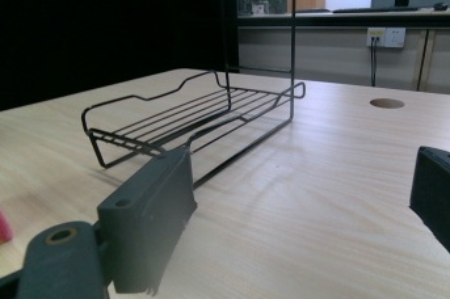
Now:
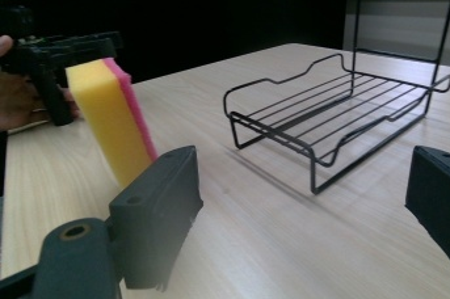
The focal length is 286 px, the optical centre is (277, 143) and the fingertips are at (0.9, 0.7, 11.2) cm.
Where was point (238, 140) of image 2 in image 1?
[103, 160]
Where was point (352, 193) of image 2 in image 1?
[216, 191]
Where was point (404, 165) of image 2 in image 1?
[269, 162]
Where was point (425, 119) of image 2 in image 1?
[291, 124]
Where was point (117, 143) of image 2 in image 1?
out of view
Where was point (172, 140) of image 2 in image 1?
[23, 170]
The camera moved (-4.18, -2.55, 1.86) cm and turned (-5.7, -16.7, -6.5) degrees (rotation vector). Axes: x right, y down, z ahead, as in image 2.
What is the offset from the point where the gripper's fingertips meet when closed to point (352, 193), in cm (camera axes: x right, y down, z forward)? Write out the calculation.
Match in image 1: (216, 191)
Lens distortion: small
Corrected for the turn = (216, 191) rotated by (5.7, 16.7, 6.5) degrees = (297, 159)
Shift in x = 297 - 352 = -55 px
Pixels from centre = 297 - 277 = 20 px
Depth = (focal length × move right - pixels from centre × move ahead) / shift = (286 × (-4.18) - 20 × 1.86) / (-55) = (-1195.48 - 37.2) / (-55) = -1232.68 / (-55) = 22.4 cm
Right of the camera = (x - centre x) × depth / focal length = (352 - 277) × 22.4 / 286 = 5.9 cm
Down from the camera = (y - centre y) × depth / focal length = (193 - 143) × 22.4 / 286 = 3.9 cm
From the fingertips = (right, down, depth) - fingertips = (5.9, 3.9, 22.4) - (0.9, 0.7, 11.2) = (5.0, 3.2, 11.2) cm
Between the fingers? no
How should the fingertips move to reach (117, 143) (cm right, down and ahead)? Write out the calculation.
Match in image 1: out of view, so can't triangulate
Depth by eye ≈ 17.9 cm
Right of the camera = (x - centre x) × depth / focal length = (117 - 277) × 17.9 / 286 = -10.0 cm
Down from the camera = (y - centre y) × depth / focal length = (143 - 143) × 17.9 / 286 = 0.0 cm
From the fingertips = (right, down, depth) - fingertips = (-10.0, 0.0, 17.9) - (0.9, 0.7, 11.2) = (-10.9, -0.7, 6.7) cm
Between the fingers? no
